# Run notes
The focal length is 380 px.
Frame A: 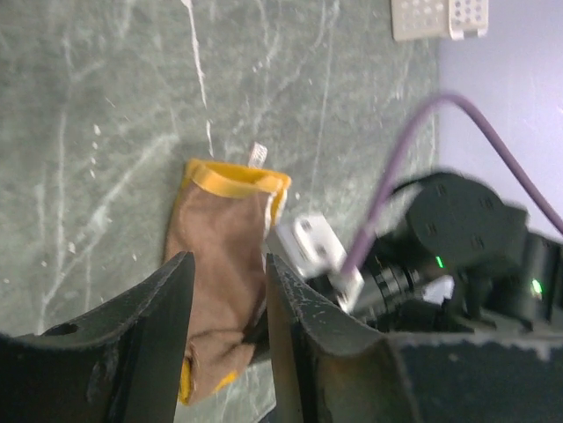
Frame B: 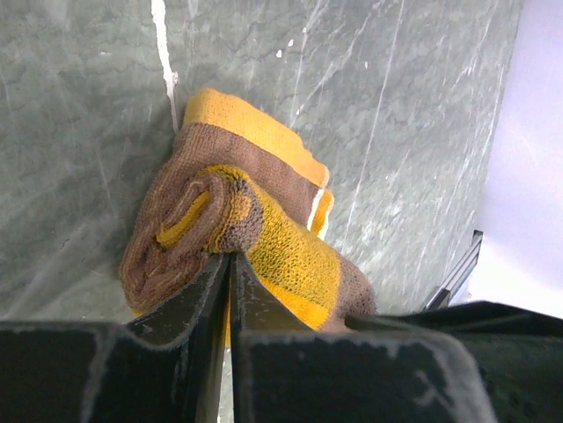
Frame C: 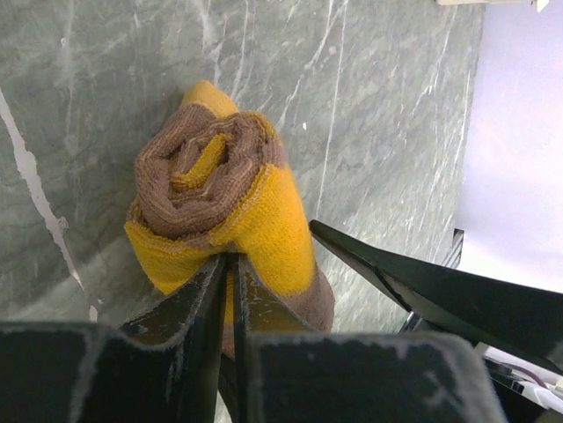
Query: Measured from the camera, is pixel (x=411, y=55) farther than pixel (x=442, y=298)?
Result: yes
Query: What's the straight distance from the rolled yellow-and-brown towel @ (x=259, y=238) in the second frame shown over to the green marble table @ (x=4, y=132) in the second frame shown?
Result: approximately 3.6 inches
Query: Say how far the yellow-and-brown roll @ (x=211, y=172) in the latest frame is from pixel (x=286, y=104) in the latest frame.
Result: approximately 4.2 inches
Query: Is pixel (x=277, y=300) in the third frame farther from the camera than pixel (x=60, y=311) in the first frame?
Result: no
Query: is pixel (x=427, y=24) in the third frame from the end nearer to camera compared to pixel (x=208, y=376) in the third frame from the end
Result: no
